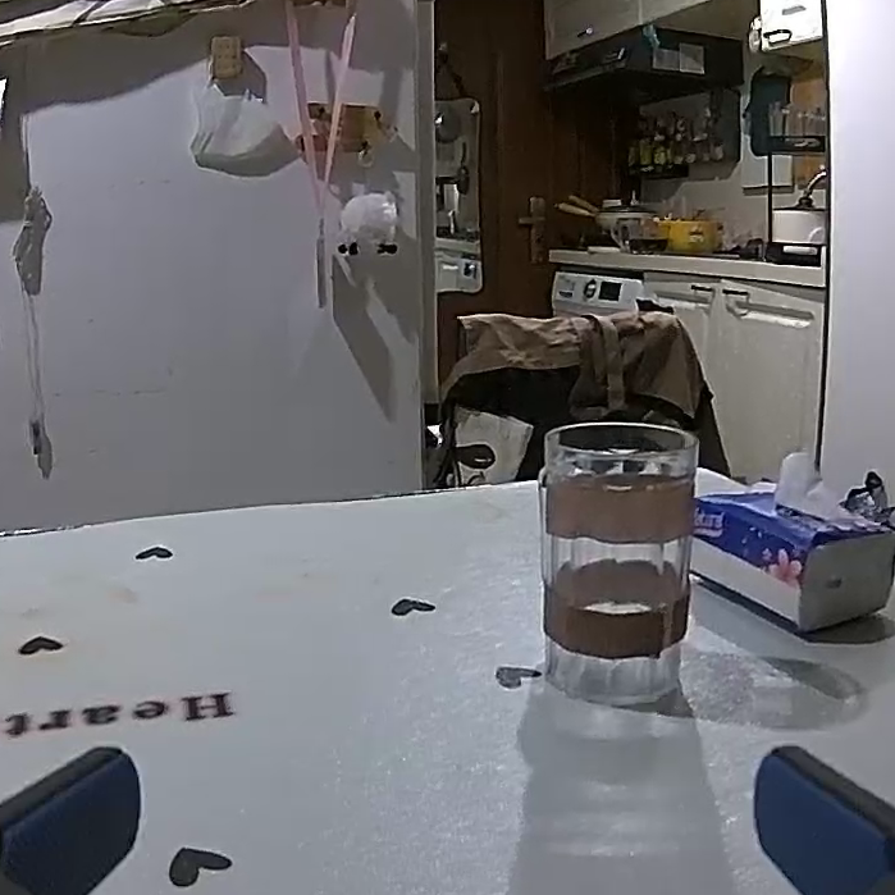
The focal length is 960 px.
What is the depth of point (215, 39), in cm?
119.8
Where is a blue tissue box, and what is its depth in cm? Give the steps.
Pixel: (821, 575)
Edge pixels: (772, 611), (804, 513)
Size in pixels = √((804 − 772)² + (611 − 513)²) = 103 px
True size ≈ 6.1 cm
Distance from the camera = focal length × true size ÷ size in pixels = 960 × 6.1 ÷ 103 = 56.9 cm
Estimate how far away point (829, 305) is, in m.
2.014
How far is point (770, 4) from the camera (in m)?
2.017
